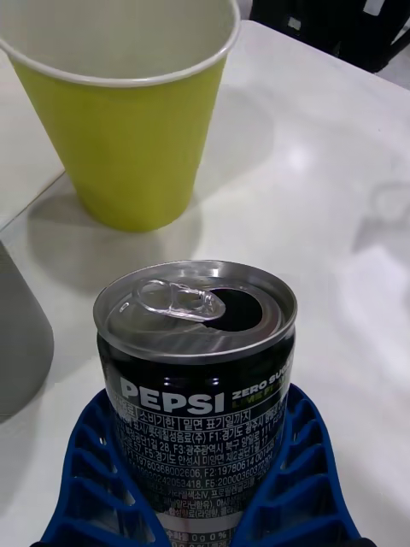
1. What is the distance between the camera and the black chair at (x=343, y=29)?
Its depth is about 1568 millimeters.
